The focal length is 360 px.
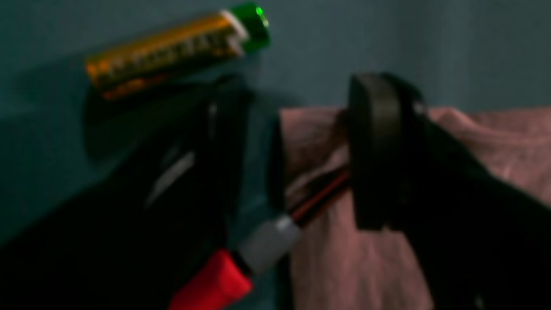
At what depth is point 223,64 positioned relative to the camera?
0.12m

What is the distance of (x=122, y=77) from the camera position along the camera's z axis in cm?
10.7

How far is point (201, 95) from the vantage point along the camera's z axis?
0.384ft

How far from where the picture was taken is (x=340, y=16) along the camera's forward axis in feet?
0.39

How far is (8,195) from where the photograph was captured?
4.42 inches

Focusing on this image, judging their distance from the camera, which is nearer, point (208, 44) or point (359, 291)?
point (208, 44)

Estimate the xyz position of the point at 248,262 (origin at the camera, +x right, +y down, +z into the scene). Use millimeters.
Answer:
(-8, 32, 112)

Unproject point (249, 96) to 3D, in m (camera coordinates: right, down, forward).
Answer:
(-0.008, -0.019, 0.118)

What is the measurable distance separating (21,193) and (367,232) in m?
0.11

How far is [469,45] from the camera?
129 millimetres

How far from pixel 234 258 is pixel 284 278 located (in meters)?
0.03

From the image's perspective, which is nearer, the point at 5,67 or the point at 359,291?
the point at 5,67

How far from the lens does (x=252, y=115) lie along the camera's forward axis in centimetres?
12.0

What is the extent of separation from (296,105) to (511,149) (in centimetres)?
8.5

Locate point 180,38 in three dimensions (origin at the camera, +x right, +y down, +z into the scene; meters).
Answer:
(-0.027, -0.034, 0.107)

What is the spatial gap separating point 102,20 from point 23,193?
0.182ft

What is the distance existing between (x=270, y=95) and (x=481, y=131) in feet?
0.25

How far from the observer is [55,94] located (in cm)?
11.0

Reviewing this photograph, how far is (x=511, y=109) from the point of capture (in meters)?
0.14

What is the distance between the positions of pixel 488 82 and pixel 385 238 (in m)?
0.07
